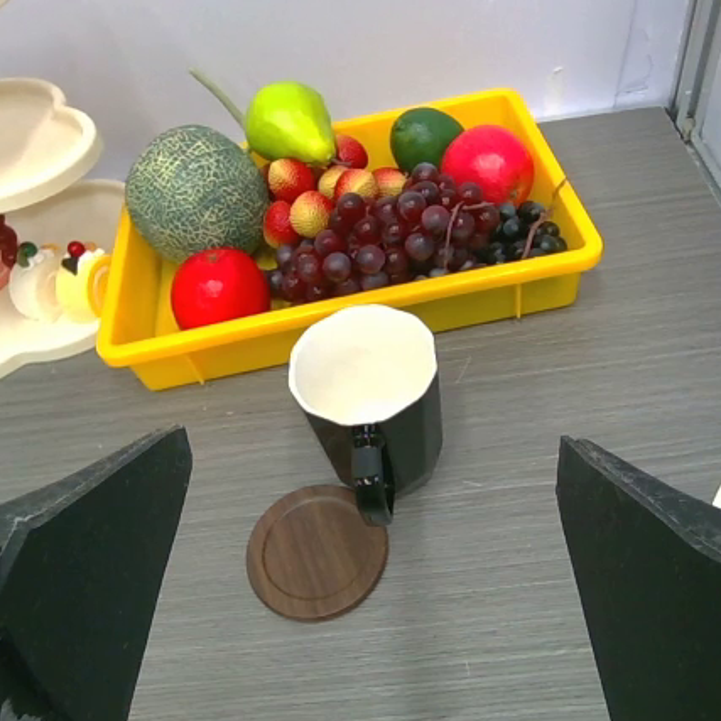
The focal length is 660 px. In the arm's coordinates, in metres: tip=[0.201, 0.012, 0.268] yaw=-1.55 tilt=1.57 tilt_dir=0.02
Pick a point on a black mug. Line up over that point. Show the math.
Black mug: pixel (365, 363)
Where the gripper would land: (459, 718)
Error right in the image: about -0.035 m
Error up in the image: about 0.167 m
Image right, in the arm's axes = (cos(yaw), sin(yaw)) = (cos(-1.55), sin(-1.55)) = (0.021, -1.000)
Image up, in the arm's axes = (-sin(yaw), cos(yaw)) = (1.000, 0.021)
Move = error right * image right + error up * image up = -0.035 * (0.021, -1.000) + 0.167 * (1.000, 0.021) = (0.166, 0.039) m
Goal = tip + move = (0.201, 0.012) + (0.166, 0.039) = (0.367, 0.051) m
Distance to move = sqrt(0.166^2 + 0.039^2) = 0.171 m
Lined up already (within 0.02 m)? 0.171 >= 0.02, so no
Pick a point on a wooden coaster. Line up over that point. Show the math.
Wooden coaster: pixel (316, 561)
Where the gripper would land: (459, 718)
Error right in the image: about -0.081 m
Error up in the image: about 0.090 m
Image right, in the arm's axes = (cos(yaw), sin(yaw)) = (cos(-1.55), sin(-1.55)) = (0.021, -1.000)
Image up, in the arm's axes = (-sin(yaw), cos(yaw)) = (1.000, 0.021)
Move = error right * image right + error up * image up = -0.081 * (0.021, -1.000) + 0.090 * (1.000, 0.021) = (0.088, 0.083) m
Goal = tip + move = (0.201, 0.012) + (0.088, 0.083) = (0.289, 0.095) m
Distance to move = sqrt(0.088^2 + 0.083^2) = 0.121 m
Lined up already (within 0.02 m)? 0.121 >= 0.02, so no
